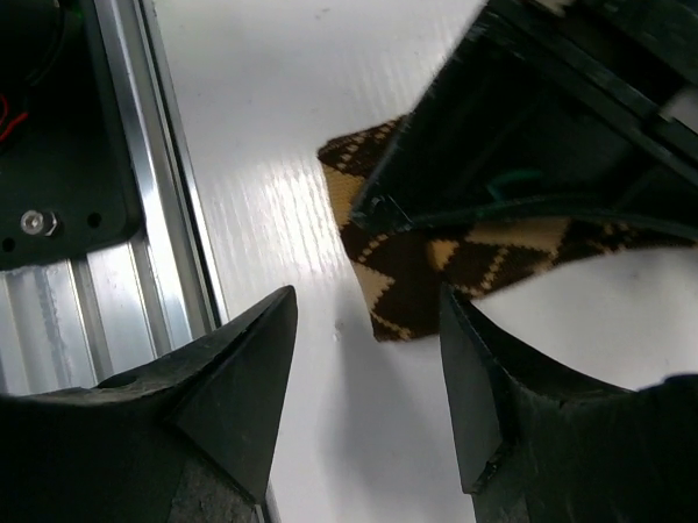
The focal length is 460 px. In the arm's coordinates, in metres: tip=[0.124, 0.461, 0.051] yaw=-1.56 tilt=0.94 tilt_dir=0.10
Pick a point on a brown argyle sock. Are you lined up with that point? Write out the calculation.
Brown argyle sock: pixel (401, 285)
Where the gripper would land if lowered straight down: (376, 294)
Gap right in the image ≈ 0.009 m
Gap up in the image ≈ 0.004 m
Image right, in the arm's axes = (cos(yaw), sin(yaw)) = (cos(-1.56), sin(-1.56)) = (0.011, -1.000)
Image up, in the arm's axes = (-sin(yaw), cos(yaw)) = (1.000, 0.011)
Move = gap right * image right + gap up * image up = 0.009 * (0.011, -1.000) + 0.004 * (1.000, 0.011) = (0.004, -0.009) m
Target = tip + move = (0.124, 0.461) + (0.004, -0.009) = (0.128, 0.452) m
Length of the move = sqrt(0.004^2 + (-0.009)^2) = 0.010 m
Lined up (within 0.02 m)? 0.010 < 0.02, so yes
